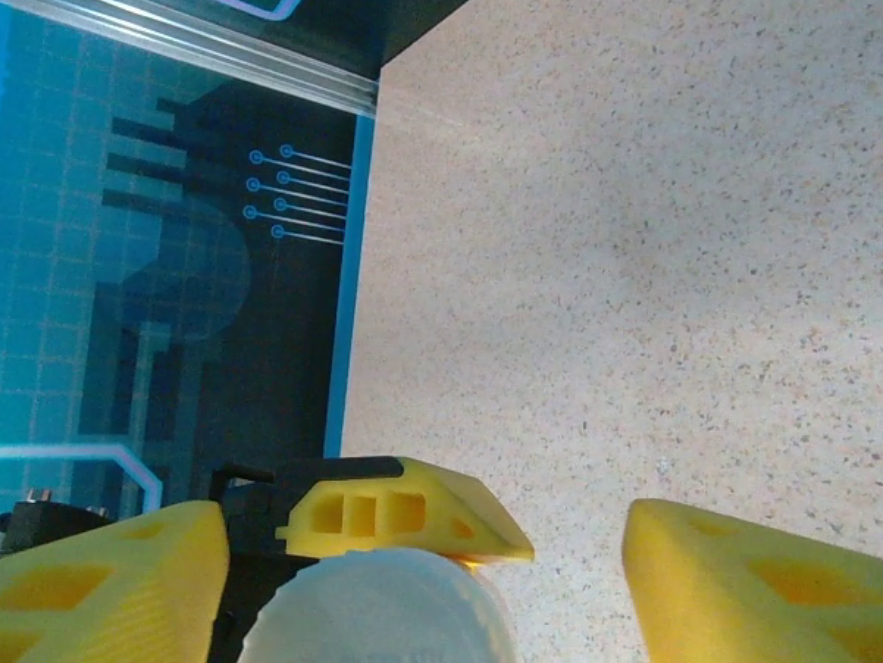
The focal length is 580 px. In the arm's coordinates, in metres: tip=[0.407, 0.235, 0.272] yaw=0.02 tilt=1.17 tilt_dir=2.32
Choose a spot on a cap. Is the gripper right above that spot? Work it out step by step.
Cap: pixel (376, 612)
Going straight down, the gripper lands at: (423, 529)
Gap right in the image ≈ 0.002 m
Gap up in the image ≈ -0.011 m
Image right, in the arm's axes = (cos(yaw), sin(yaw)) = (cos(0.02), sin(0.02)) = (1.000, 0.020)
Image up, in the arm's axes = (-sin(yaw), cos(yaw)) = (-0.020, 1.000)
Move = gap right · image right + gap up · image up = 0.002 · (1.000, 0.020) + (-0.011) · (-0.020, 1.000) = (0.002, -0.011) m
New position = tip + move = (0.407, 0.235) + (0.002, -0.011) = (0.409, 0.224) m
Length of the move = √(0.002² + (-0.011)²) = 0.011 m
Lined up (within 0.02 m)? 0.011 < 0.02, so yes
